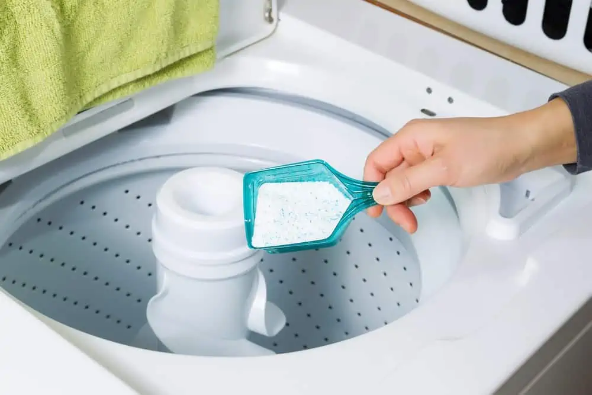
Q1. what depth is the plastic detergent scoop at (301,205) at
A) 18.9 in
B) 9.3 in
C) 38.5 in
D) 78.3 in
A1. C) 38.5 in

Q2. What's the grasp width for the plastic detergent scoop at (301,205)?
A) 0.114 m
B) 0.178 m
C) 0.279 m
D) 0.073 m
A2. D) 0.073 m

